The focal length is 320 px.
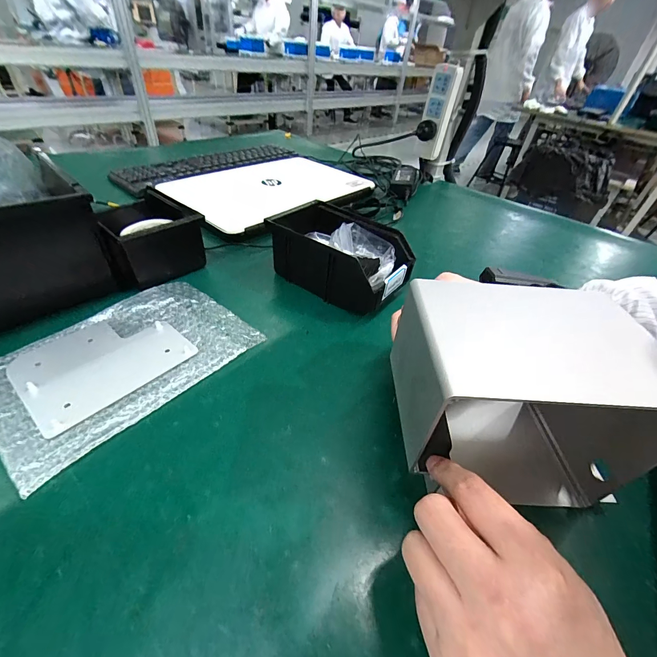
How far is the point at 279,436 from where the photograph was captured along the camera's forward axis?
10.77 inches

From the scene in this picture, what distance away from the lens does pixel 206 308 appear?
378 millimetres

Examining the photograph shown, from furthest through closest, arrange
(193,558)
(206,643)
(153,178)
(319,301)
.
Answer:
(153,178), (319,301), (193,558), (206,643)

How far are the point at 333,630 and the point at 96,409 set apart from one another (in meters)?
0.243

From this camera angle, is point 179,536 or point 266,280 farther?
point 266,280

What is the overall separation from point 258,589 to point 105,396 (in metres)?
0.202

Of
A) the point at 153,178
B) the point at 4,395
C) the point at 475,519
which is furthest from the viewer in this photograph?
the point at 153,178

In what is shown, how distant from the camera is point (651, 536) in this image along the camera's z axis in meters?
0.222

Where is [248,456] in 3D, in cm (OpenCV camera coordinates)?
(-6.4, 10.3, 25.9)

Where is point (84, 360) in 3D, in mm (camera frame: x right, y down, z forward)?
(-236, 31, 311)

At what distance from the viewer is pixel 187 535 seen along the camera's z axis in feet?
0.707

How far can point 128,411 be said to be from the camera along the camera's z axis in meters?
0.274

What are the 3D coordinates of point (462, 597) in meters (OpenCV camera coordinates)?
(0.058, 0.115, 0.138)

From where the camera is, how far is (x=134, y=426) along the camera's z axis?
26.4 centimetres

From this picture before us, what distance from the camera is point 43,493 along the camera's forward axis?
0.225m

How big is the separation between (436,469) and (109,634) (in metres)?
0.207

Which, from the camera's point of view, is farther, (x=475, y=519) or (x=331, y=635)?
(x=331, y=635)

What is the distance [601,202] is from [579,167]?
0.897ft

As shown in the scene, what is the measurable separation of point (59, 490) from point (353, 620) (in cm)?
21.7

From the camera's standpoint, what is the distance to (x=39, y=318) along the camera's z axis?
1.143ft

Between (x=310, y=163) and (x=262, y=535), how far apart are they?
75.0 centimetres

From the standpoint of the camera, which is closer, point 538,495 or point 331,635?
point 331,635

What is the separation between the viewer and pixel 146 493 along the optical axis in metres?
0.233
